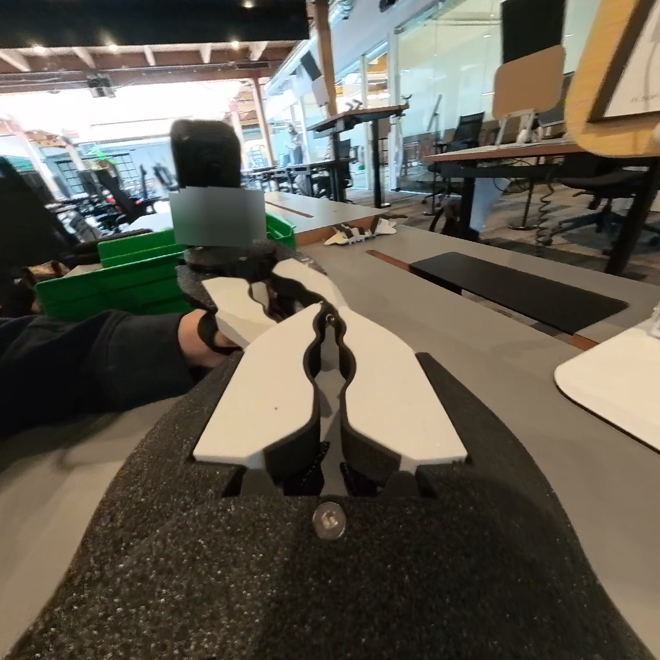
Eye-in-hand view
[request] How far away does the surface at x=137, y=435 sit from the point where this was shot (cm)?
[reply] ~23.1cm.
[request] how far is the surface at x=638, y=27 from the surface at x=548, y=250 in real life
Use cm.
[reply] ~247.8cm.
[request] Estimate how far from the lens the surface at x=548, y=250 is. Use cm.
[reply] ~212.3cm.
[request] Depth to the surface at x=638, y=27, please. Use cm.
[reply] ~17.8cm.
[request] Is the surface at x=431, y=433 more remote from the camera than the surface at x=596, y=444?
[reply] No.
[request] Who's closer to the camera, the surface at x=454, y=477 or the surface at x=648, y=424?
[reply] The surface at x=454, y=477.
